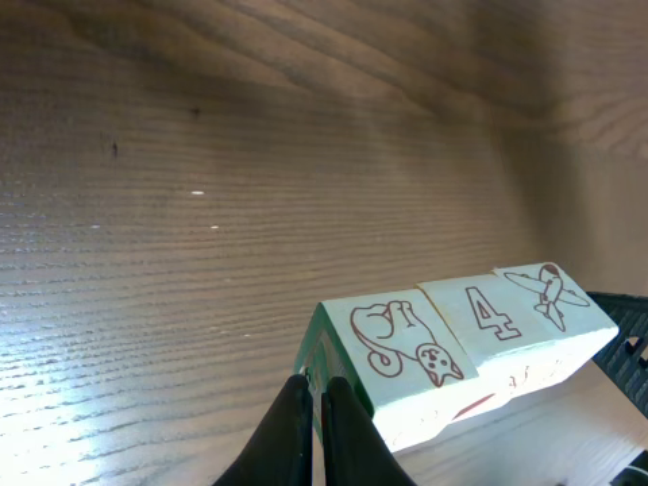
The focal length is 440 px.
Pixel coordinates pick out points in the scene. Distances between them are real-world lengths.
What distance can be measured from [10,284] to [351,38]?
195 millimetres

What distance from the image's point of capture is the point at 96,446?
0.600 ft

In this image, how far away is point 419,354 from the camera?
0.098m

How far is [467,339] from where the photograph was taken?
0.105m

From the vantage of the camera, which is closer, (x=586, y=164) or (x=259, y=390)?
(x=259, y=390)

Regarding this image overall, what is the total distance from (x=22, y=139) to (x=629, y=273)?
0.632m

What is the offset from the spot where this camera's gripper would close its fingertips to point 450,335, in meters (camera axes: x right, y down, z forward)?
(0.032, -0.012, 0.010)

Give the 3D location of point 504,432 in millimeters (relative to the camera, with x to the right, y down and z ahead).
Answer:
(166, 175, 403)

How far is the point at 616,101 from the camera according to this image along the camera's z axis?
1.473 feet

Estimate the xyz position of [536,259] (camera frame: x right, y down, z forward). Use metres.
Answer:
(0.190, 0.015, 0.393)

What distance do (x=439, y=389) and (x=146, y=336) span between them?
0.141 m

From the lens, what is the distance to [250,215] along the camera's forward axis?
213 mm

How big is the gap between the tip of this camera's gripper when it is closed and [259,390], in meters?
0.145

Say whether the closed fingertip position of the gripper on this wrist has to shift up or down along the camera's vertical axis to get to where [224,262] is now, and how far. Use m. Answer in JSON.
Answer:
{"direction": "up", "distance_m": 0.025}

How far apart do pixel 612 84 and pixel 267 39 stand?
397 millimetres

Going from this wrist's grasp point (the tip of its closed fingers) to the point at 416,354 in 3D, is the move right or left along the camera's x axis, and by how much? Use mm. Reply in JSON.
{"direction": "right", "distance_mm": 23}

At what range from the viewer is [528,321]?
0.117 metres

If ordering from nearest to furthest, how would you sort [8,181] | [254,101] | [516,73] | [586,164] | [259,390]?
[8,181], [254,101], [259,390], [516,73], [586,164]

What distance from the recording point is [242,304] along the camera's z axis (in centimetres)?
21.6

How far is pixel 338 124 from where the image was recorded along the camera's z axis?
0.777 feet

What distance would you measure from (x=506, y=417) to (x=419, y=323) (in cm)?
35.9

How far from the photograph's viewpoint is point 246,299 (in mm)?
218

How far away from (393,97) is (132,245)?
0.550 ft

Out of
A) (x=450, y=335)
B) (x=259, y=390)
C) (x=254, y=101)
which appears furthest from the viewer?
(x=259, y=390)

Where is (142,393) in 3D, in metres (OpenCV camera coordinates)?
(-0.080, 0.067, 0.192)

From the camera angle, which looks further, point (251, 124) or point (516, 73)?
point (516, 73)

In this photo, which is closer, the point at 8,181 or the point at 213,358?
the point at 8,181
